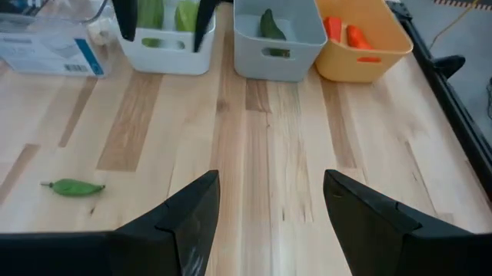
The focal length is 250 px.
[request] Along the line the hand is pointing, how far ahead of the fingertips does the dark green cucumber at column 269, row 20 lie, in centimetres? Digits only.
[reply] 41.1
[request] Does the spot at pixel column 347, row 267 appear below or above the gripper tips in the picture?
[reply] below
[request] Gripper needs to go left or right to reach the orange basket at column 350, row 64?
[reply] right
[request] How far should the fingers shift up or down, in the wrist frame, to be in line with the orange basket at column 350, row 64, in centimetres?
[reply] up by 2.9
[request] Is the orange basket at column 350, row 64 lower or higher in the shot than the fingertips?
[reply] higher
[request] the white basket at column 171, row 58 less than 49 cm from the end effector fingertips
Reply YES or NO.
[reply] YES
